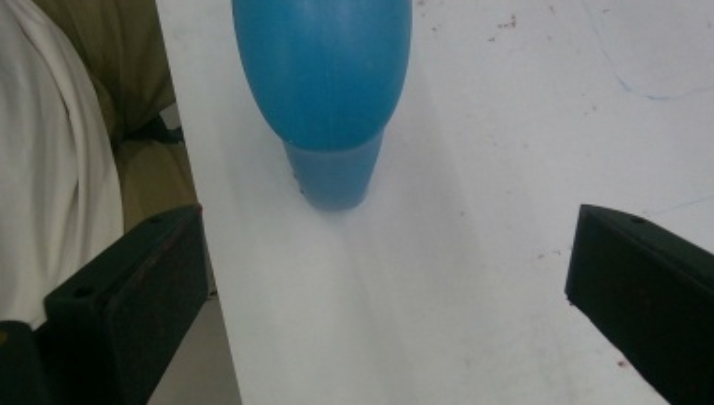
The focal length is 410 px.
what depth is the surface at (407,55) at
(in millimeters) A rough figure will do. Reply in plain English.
The camera is 119 mm from the surface at (407,55).
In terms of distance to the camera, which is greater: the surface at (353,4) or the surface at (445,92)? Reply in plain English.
Probably the surface at (445,92).
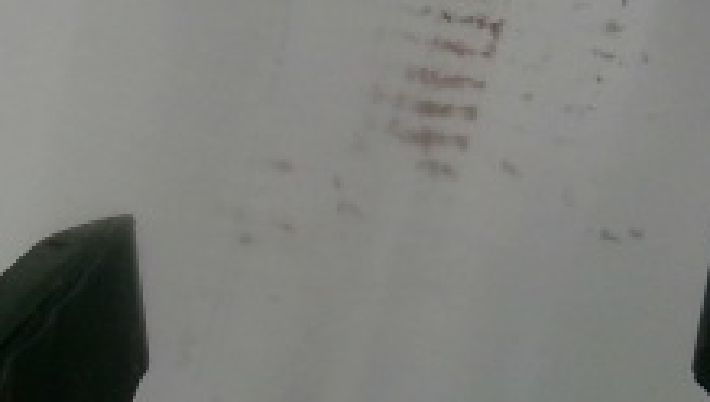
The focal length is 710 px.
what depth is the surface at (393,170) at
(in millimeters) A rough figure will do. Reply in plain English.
The camera is 267 mm from the surface at (393,170).
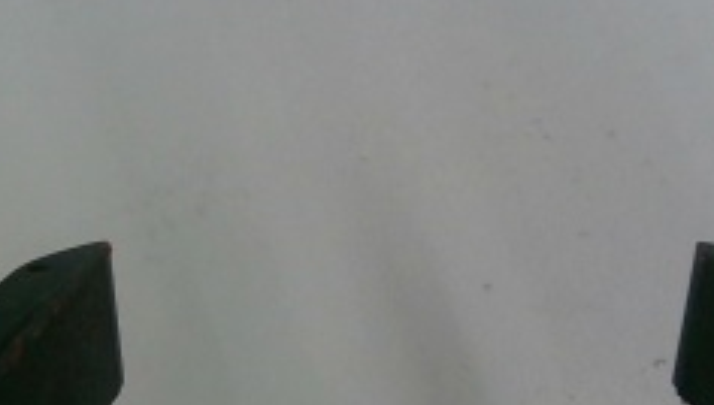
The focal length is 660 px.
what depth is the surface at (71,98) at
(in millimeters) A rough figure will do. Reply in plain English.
The camera is 235 mm from the surface at (71,98).
